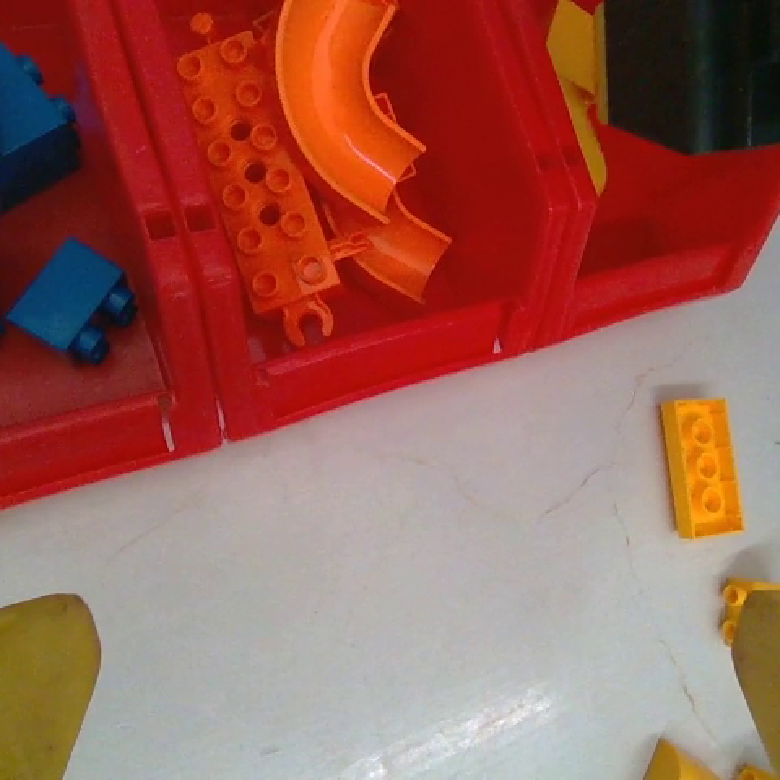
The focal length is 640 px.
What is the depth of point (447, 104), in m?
0.238
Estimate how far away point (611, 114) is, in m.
0.193
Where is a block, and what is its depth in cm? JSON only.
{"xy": [80, 291], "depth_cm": 18.9}
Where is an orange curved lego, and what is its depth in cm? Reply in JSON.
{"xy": [358, 150], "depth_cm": 21.4}
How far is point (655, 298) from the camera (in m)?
0.269
